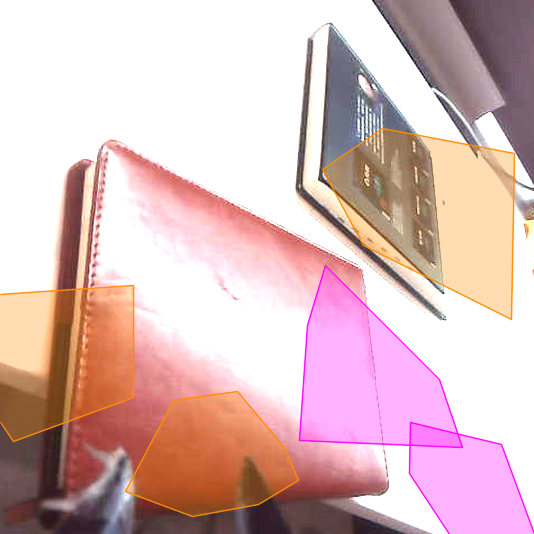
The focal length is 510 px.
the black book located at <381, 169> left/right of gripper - right
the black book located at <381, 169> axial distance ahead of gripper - 36 centimetres
